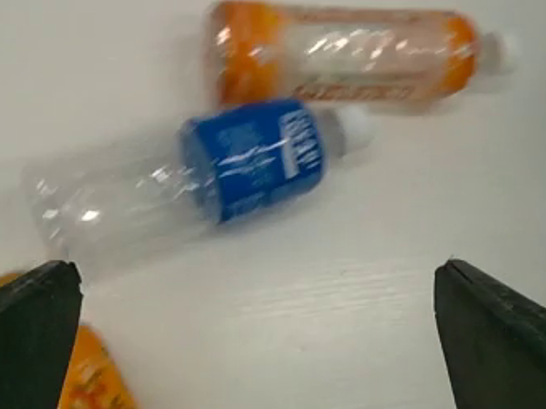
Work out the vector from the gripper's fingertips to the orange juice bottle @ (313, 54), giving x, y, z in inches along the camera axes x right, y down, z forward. (0.9, -4.2, 9.2)
